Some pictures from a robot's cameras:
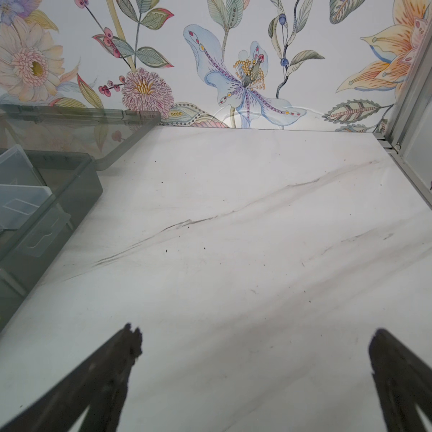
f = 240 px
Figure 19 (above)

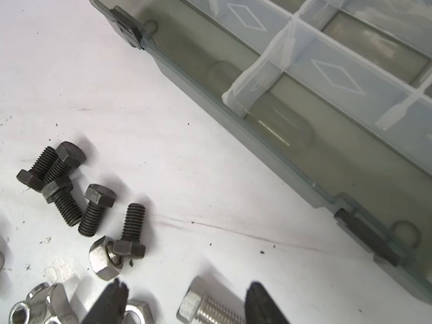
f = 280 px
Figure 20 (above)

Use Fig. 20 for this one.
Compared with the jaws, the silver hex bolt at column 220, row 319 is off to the right.
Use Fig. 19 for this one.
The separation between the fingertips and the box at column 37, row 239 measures 19.4 cm.
